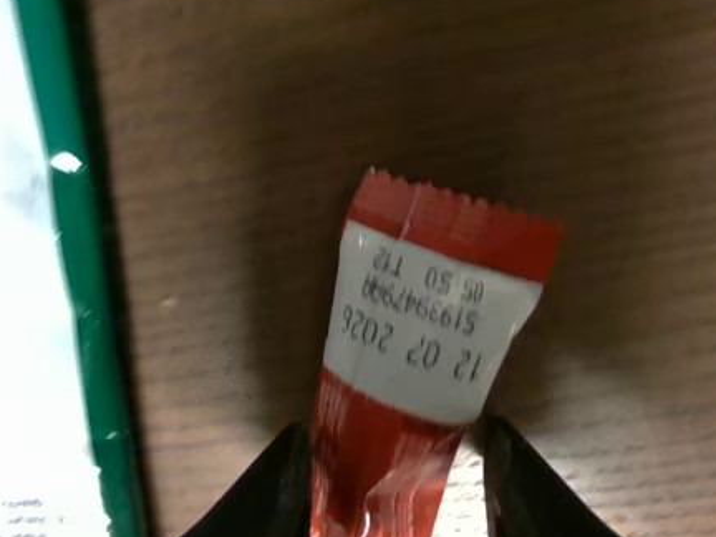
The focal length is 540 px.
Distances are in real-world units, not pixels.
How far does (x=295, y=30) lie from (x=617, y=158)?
57 millimetres

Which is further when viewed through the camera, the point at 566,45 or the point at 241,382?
the point at 241,382

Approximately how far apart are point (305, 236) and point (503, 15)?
0.048m

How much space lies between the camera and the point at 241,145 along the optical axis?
0.094 metres

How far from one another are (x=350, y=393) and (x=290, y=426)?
0.013m

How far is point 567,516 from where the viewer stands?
6.0 cm

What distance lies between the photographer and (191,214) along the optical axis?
3.85 inches

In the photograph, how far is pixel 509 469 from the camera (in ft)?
0.244

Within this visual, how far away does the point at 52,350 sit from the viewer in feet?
0.315

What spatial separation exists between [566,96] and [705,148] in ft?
0.078

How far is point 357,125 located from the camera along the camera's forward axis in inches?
3.56

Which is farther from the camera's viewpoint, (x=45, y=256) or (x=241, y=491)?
(x=45, y=256)

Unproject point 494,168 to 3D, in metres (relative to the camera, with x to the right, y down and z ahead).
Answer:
(0.023, -0.017, 0.088)

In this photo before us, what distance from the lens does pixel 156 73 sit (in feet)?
0.307

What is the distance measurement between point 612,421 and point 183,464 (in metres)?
0.083

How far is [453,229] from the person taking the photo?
3.09 inches

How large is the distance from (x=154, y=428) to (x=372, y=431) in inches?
1.91

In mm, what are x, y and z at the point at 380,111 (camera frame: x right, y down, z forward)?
(4, -26, 89)

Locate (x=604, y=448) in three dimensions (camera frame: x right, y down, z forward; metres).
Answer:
(0.045, 0.033, 0.096)

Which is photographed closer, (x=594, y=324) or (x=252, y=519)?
(x=252, y=519)

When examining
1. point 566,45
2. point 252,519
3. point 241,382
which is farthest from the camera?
point 241,382

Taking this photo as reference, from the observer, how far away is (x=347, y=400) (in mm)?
85

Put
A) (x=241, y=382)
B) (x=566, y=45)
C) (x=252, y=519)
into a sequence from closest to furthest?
(x=252, y=519)
(x=566, y=45)
(x=241, y=382)
